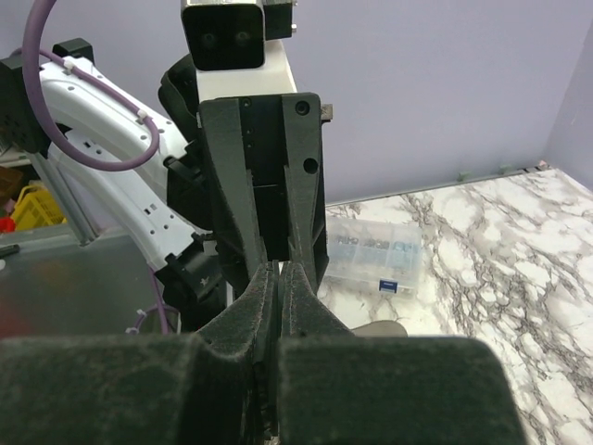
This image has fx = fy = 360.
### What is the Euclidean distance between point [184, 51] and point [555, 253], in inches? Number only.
28

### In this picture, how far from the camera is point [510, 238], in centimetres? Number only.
65

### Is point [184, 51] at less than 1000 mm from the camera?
yes

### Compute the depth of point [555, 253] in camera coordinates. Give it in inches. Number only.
24

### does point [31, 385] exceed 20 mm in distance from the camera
yes

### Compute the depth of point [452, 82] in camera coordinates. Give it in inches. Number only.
28

